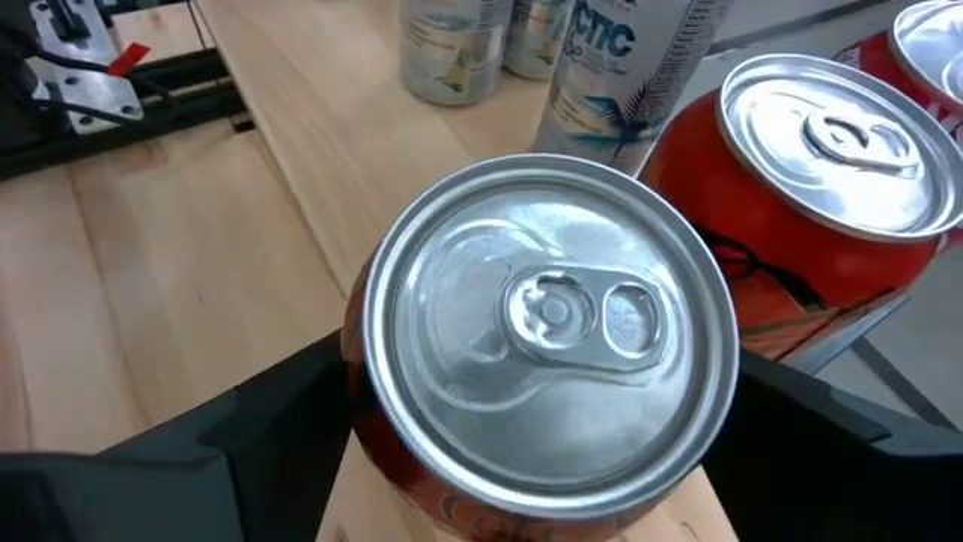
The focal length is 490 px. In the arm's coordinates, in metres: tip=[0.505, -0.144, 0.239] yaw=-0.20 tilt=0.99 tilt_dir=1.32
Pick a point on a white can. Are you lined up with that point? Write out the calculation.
White can: at (453, 29)
Spot straight below the gripper: (525, 349)
Error right in the picture ≈ -0.021 m
Error up in the picture ≈ 0.176 m
Picture right, in the arm's axes = (cos(yaw), sin(yaw)) = (cos(-0.20), sin(-0.20)) = (0.980, -0.199)
Picture up, in the arm's axes = (-sin(yaw), cos(yaw)) = (0.199, 0.980)
Move = error right * picture right + error up * picture up = -0.021 * (0.980, -0.199) + 0.176 * (0.199, 0.980) = (0.014, 0.177) m
Goal = tip + move = (0.505, -0.144) + (0.014, 0.177) = (0.519, 0.033) m
Distance to move = sqrt(0.014^2 + 0.177^2) = 0.178 m
Lined up (within 0.02 m)? 0.178 >= 0.02, so no
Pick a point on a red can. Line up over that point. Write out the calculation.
Red can: at (911, 54)
Spot straight below the gripper: (525, 349)
Error right in the picture ≈ 0.099 m
Error up in the picture ≈ 0.070 m
Picture right, in the arm's axes = (cos(yaw), sin(yaw)) = (cos(-0.20), sin(-0.20)) = (0.980, -0.199)
Picture up, in the arm's axes = (-sin(yaw), cos(yaw)) = (0.199, 0.980)
Move = error right * picture right + error up * picture up = 0.099 * (0.980, -0.199) + 0.070 * (0.199, 0.980) = (0.111, 0.049) m
Goal = tip + move = (0.505, -0.144) + (0.111, 0.049) = (0.616, -0.095) m
Distance to move = sqrt(0.111^2 + 0.049^2) = 0.121 m
Lined up before the move (within 0.02 m)? 0.121 >= 0.02, so no
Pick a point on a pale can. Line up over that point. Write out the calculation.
Pale can: at (539, 36)
Spot straight below the gripper: (525, 349)
Error right in the picture ≈ 0.025 m
Error up in the picture ≈ 0.209 m
Picture right, in the arm's axes = (cos(yaw), sin(yaw)) = (cos(-0.20), sin(-0.20)) = (0.980, -0.199)
Picture up, in the arm's axes = (-sin(yaw), cos(yaw)) = (0.199, 0.980)
Move = error right * picture right + error up * picture up = 0.025 * (0.980, -0.199) + 0.209 * (0.199, 0.980) = (0.066, 0.200) m
Goal = tip + move = (0.505, -0.144) + (0.066, 0.200) = (0.571, 0.056) m
Distance to move = sqrt(0.066^2 + 0.200^2) = 0.211 m
Lined up before the move (within 0.02 m)? 0.211 >= 0.02, so no
